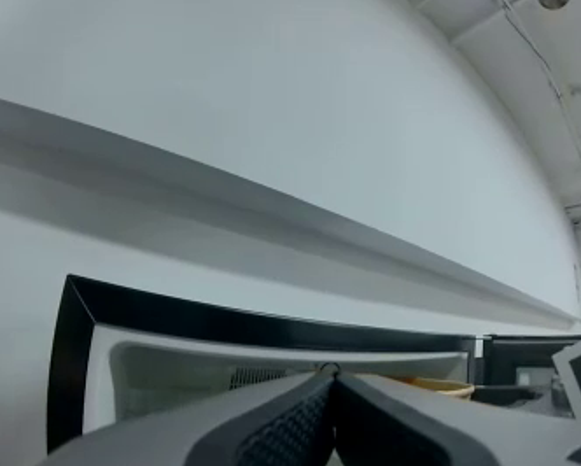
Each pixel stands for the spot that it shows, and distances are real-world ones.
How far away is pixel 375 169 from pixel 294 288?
0.383 metres

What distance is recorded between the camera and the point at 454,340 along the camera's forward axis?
0.266 meters

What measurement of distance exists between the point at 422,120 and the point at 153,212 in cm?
93.4

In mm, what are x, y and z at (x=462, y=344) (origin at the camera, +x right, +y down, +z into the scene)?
(213, 140, 272)

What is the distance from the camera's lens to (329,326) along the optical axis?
19.2 centimetres

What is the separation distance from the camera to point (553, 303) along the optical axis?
1455mm

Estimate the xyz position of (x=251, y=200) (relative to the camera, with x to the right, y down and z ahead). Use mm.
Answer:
(-89, -73, 595)

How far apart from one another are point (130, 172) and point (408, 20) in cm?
151.1

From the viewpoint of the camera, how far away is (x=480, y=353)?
256 mm

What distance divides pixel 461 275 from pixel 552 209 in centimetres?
231.8

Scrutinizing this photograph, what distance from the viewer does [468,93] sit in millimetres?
1272

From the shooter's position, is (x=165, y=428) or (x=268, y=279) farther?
(x=268, y=279)

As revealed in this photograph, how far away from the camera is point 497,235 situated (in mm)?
1026

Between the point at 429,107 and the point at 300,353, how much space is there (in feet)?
3.658

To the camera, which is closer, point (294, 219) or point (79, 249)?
point (79, 249)

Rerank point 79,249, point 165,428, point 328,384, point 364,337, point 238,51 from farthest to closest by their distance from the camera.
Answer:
point 238,51 > point 79,249 > point 364,337 > point 328,384 > point 165,428

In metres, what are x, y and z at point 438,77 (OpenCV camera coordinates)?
(0.704, -0.781, 1.080)

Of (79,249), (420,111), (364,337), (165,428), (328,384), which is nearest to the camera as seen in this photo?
(165,428)

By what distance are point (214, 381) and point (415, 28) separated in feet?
5.618

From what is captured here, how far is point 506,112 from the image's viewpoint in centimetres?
172.3

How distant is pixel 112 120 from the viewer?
403mm

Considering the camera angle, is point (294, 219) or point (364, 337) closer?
point (364, 337)

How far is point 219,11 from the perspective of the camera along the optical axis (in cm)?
55.4
